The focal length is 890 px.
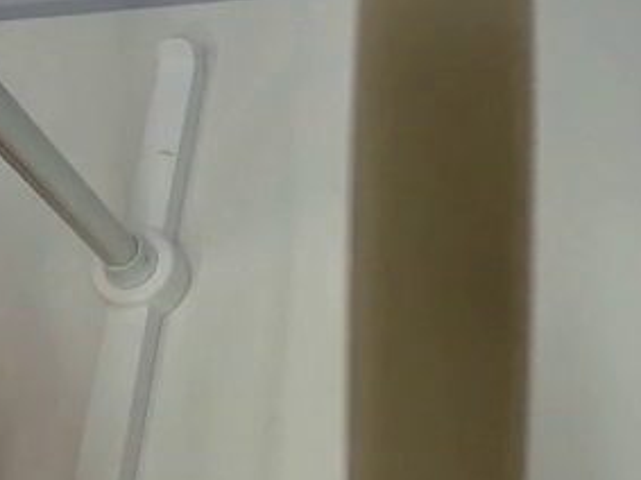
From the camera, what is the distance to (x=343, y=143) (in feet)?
2.090

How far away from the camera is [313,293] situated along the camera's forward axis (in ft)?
1.916

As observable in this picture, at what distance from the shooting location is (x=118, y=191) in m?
0.662

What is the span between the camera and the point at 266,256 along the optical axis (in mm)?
606

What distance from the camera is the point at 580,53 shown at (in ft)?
2.056

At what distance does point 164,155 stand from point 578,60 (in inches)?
11.67

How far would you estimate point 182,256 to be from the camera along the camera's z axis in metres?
0.611

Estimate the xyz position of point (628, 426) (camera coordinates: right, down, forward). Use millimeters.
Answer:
(179, 108, 492)

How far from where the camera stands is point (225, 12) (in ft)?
2.370

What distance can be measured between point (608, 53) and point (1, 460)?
0.489 metres

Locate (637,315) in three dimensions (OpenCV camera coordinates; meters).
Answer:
(0.194, 0.045, 0.523)

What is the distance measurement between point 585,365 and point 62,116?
431 mm

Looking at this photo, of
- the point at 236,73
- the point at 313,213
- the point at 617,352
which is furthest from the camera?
the point at 236,73

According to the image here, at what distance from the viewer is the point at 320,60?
2.224 ft

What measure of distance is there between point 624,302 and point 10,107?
1.163ft

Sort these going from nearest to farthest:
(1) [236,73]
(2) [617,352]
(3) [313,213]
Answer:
(2) [617,352] → (3) [313,213] → (1) [236,73]

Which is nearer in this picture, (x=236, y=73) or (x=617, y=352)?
(x=617, y=352)

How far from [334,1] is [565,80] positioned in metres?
0.191

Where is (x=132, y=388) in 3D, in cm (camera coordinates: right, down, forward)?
(-11.6, 9.3, 56.5)

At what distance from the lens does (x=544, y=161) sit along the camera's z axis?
591mm

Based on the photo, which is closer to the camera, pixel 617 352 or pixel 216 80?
pixel 617 352

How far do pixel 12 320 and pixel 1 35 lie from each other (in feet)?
0.849

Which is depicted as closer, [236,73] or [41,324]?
[41,324]
